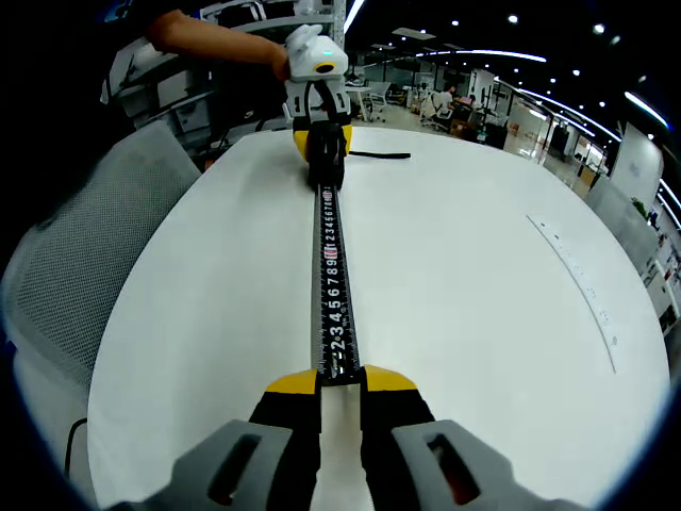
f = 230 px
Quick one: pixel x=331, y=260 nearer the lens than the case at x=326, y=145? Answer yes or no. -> yes
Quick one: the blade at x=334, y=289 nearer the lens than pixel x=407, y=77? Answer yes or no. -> yes
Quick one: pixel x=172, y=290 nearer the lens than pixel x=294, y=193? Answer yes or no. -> yes
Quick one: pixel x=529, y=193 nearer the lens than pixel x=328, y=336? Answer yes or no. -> no
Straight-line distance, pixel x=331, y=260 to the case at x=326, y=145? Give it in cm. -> 15 centimeters
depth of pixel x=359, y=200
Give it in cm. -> 27 centimeters
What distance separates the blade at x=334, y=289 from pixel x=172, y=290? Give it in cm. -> 16 centimeters
